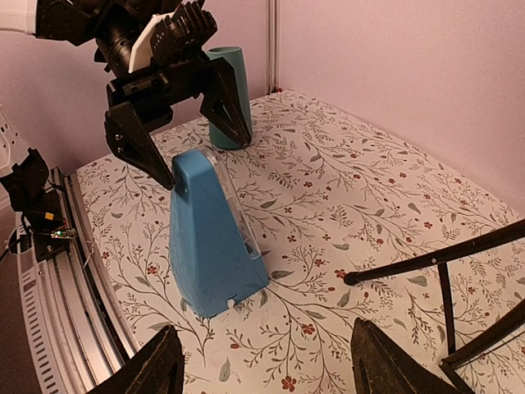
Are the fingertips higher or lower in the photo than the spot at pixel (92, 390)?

higher

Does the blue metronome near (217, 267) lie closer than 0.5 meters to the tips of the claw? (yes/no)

yes

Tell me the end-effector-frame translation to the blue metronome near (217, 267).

left: 0.049 meters / down: 0.104 meters / forward: 0.166 meters

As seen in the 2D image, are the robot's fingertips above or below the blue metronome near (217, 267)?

below

